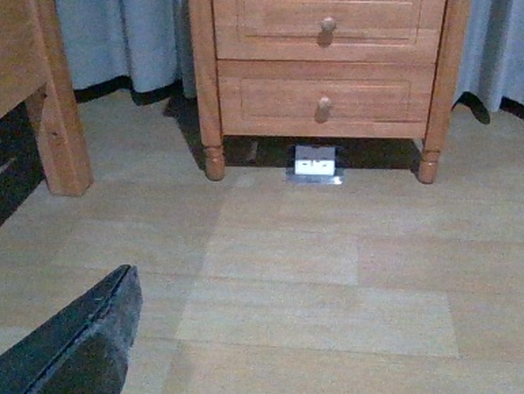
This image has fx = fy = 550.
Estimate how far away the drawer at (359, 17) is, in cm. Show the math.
Actual size ≈ 37.5 cm
Edge pixels: (214, 14), (442, 19)
Size in the image = √((442 − 214)² + (19 − 14)²) = 228 px
Distance from the camera = focal length × actual size ÷ size in the image = 550 × 37.5 ÷ 228 = 90.5 cm
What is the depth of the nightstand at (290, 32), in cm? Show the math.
Actual size ≈ 44.9 cm
Edge pixels: (192, 31), (463, 34)
Size in the image = √((463 − 192)² + (34 − 31)²) = 271 px
Distance from the camera = focal length × actual size ÷ size in the image = 550 × 44.9 ÷ 271 = 91.1 cm
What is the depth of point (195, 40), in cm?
91.0
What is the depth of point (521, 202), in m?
1.038
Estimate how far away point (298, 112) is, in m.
0.983
